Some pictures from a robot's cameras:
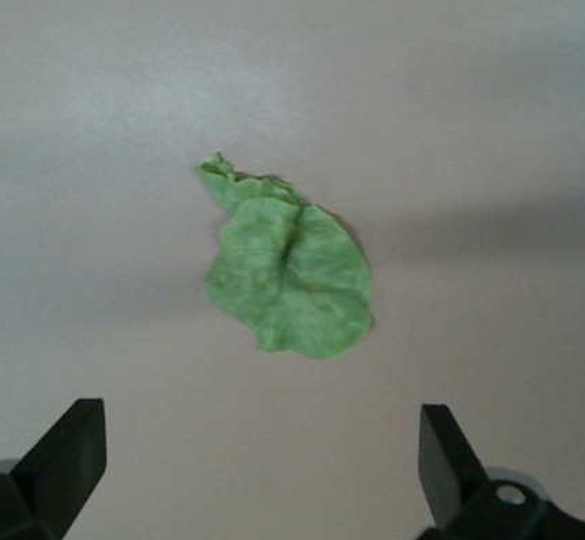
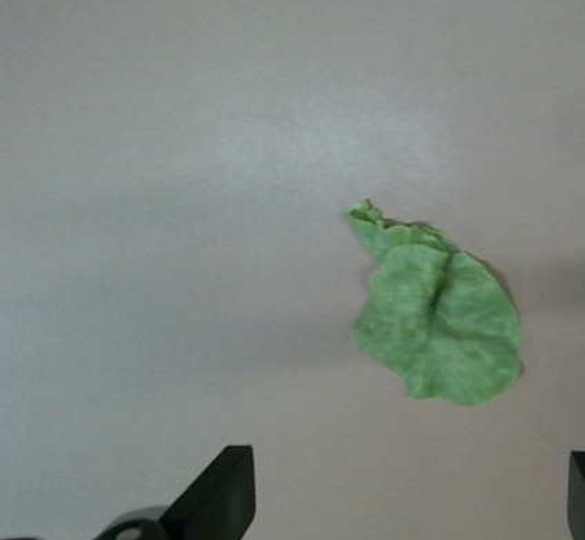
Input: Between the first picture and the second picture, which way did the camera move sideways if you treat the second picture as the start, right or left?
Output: Right.
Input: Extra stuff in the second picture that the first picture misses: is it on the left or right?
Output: Left.
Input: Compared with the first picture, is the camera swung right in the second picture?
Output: No.
